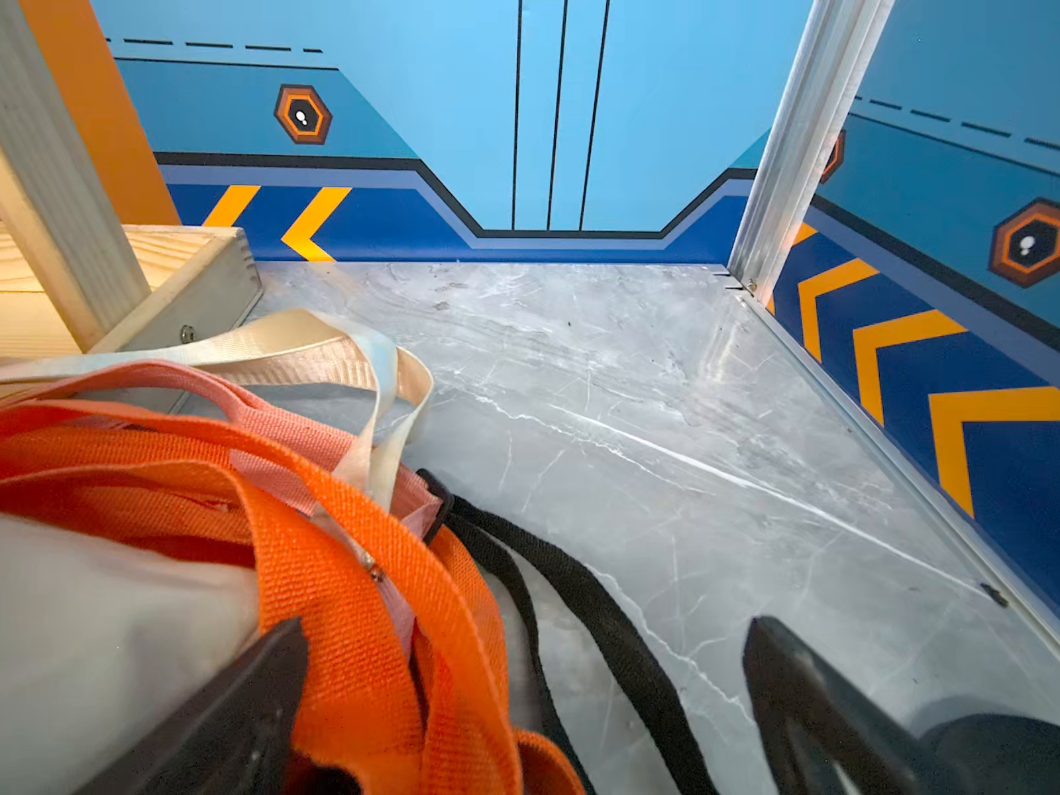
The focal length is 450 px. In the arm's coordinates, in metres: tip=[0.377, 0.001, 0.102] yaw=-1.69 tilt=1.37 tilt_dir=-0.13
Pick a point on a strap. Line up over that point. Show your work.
Strap: at (639, 674)
Where the gripper would land: (514, 776)
Offset right in the picture ≈ 0.047 m
Offset up in the picture ≈ 0.030 m
Picture right, in the arm's axes = (cos(yaw), sin(yaw)) = (cos(-1.69), sin(-1.69)) = (-0.119, -0.993)
Picture up, in the arm's axes = (-sin(yaw), cos(yaw)) = (0.993, -0.119)
Move = offset right × picture right + offset up × picture up = 0.047 × (-0.119, -0.993) + 0.030 × (0.993, -0.119) = (0.024, -0.050) m
Target = tip + move = (0.377, 0.001) + (0.024, -0.050) = (0.401, -0.049) m
Distance to move = √(0.024² + (-0.050)²) = 0.055 m
Lined up before moving (within 0.02 m)? 0.055 ≥ 0.02, so no
